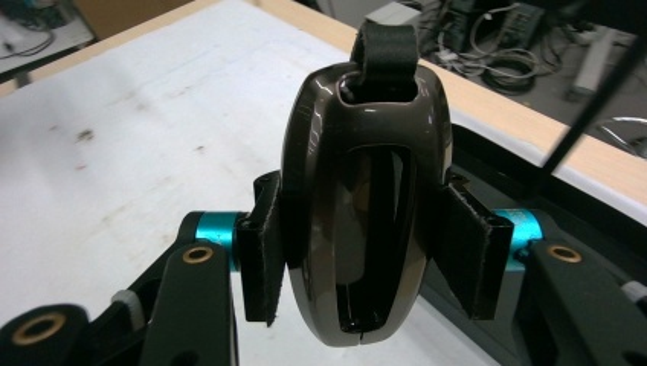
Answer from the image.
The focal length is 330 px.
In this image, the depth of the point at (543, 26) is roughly 139 cm.
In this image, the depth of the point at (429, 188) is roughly 8 cm.
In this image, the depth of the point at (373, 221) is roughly 9 cm.
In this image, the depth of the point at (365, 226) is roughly 9 cm.
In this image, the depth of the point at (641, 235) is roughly 26 cm.
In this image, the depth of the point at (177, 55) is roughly 50 cm.
